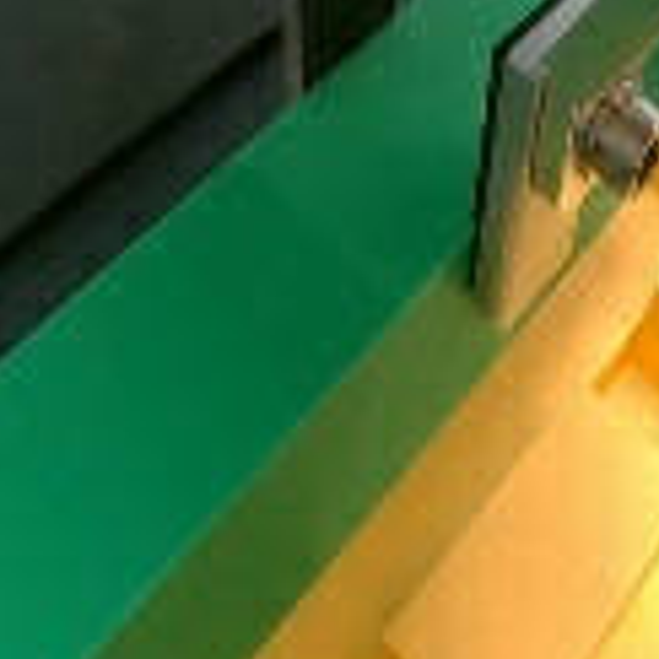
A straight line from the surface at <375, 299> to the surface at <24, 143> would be 209 mm long.
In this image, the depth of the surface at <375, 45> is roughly 149 mm.
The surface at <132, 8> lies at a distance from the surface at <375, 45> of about 189 mm.
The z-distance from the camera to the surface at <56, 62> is 299 mm.
